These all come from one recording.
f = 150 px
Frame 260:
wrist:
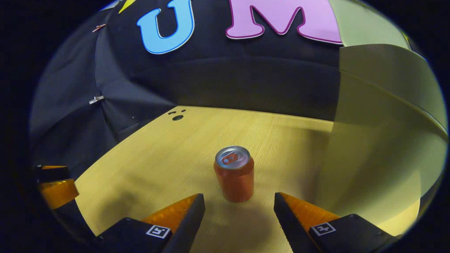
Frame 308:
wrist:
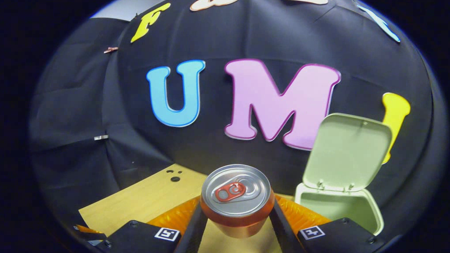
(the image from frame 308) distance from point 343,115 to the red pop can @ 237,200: 24.2 centimeters
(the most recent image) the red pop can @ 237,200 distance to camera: 8.5 centimeters
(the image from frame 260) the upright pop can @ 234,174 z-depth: 18.8 centimeters
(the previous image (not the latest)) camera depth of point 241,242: 15.2 centimeters
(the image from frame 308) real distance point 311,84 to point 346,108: 13.1 centimeters
